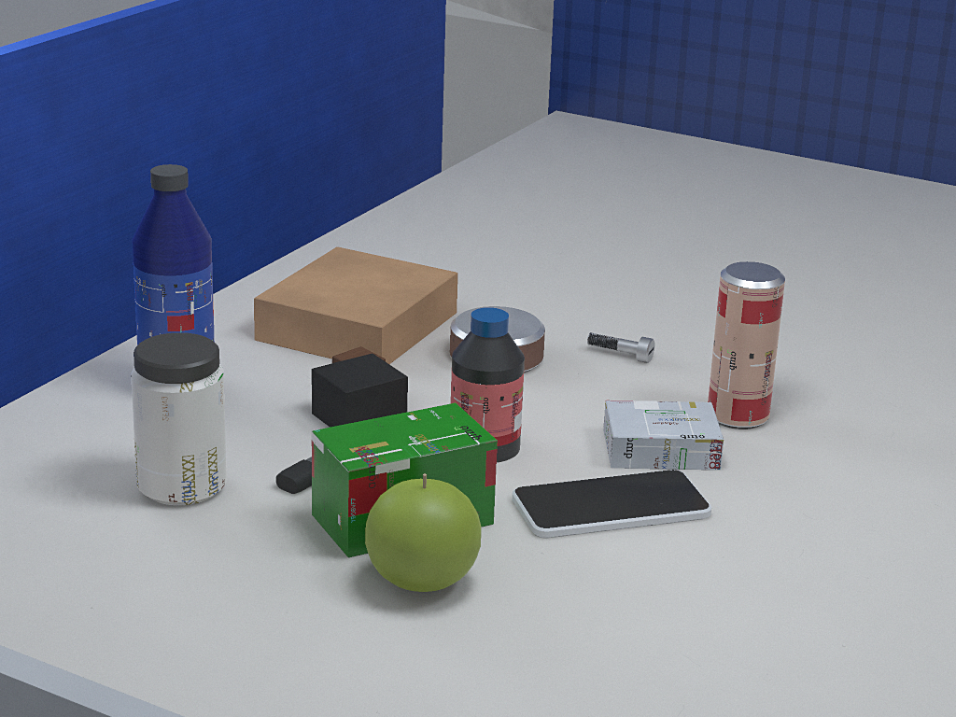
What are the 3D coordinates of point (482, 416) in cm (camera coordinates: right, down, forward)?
(0.3, 4.6, 141.4)

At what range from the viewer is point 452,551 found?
1.218 meters

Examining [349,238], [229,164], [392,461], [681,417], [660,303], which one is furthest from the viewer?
[229,164]

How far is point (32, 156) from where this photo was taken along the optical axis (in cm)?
172.4

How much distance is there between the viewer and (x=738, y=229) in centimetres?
194.6

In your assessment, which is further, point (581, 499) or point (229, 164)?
point (229, 164)

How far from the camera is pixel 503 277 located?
179.4 centimetres

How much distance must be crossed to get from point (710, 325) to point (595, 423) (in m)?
0.249

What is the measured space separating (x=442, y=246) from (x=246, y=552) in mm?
641

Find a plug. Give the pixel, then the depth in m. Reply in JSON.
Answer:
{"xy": [296, 477], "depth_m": 1.370}

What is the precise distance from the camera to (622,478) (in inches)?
55.08

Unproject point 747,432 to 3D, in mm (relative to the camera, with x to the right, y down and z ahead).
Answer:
(226, 62, 1497)

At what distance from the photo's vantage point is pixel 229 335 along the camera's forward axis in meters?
1.642

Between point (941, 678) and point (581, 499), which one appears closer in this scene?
point (941, 678)

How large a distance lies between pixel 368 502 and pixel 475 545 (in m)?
0.093

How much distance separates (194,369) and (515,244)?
638mm

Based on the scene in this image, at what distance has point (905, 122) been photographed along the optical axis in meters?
2.109

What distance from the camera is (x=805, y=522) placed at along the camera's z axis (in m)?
1.362
